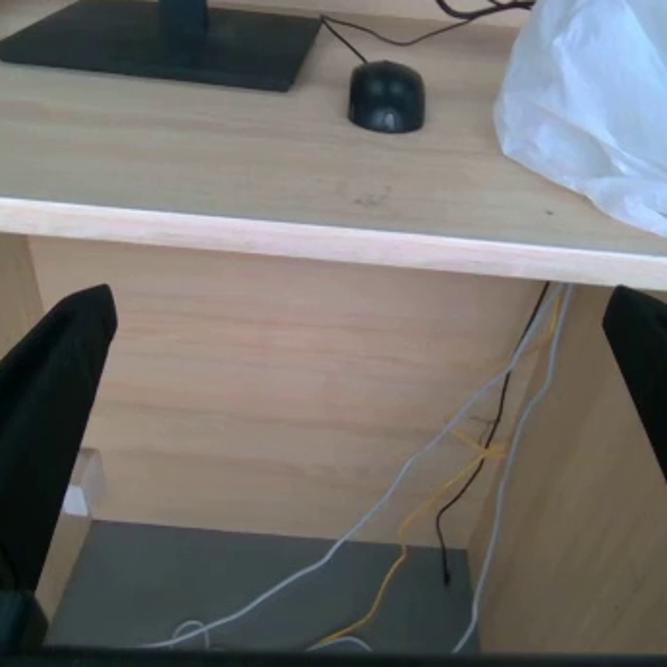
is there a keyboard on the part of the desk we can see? no, no keyboard there
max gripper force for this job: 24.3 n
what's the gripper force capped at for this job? 24.3 n
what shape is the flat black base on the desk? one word rectangular
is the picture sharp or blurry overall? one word blurry
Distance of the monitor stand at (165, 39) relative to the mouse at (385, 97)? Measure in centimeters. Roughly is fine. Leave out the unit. 20
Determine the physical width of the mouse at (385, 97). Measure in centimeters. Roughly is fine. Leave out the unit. 5
